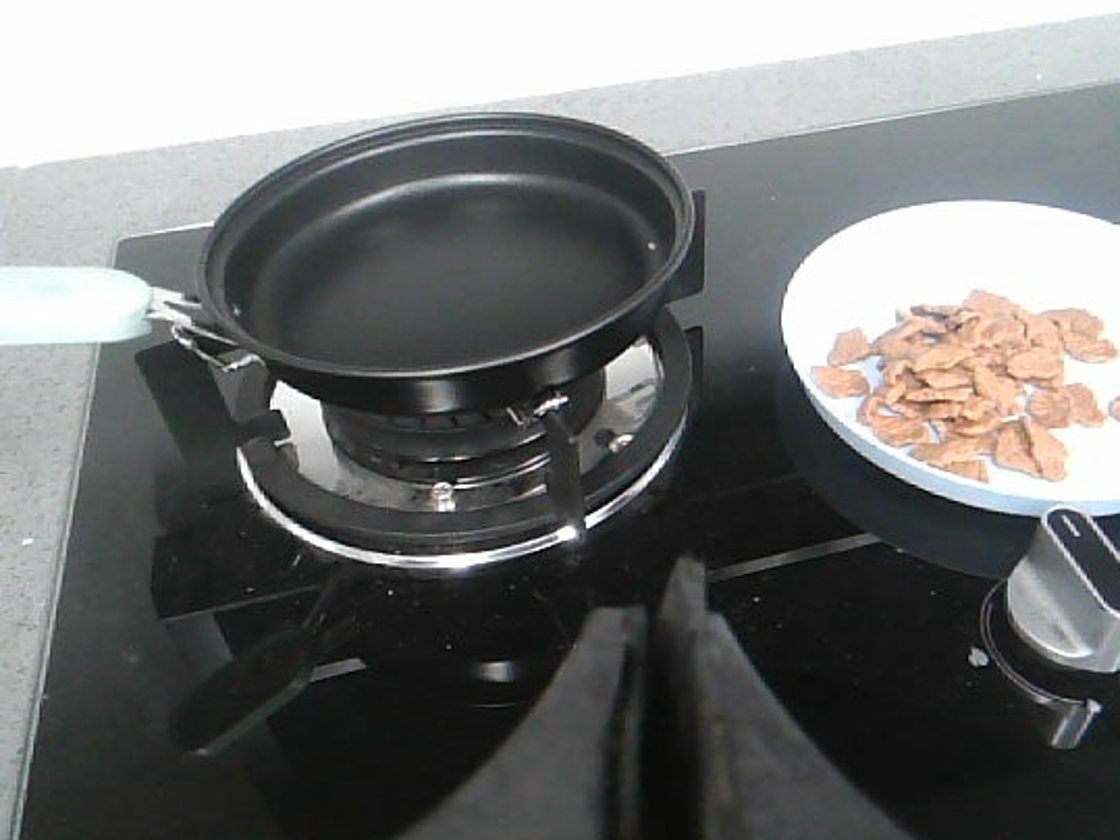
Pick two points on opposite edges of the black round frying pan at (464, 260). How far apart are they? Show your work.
Real size ~ 16.2 cm
Opposite edges: (200, 289), (698, 237)
Size in pixels = sqrt((698 - 200)**2 + (289 - 237)**2) = 501 px
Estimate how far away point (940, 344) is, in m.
0.404
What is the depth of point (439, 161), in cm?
40.6
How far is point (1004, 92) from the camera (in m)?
0.611
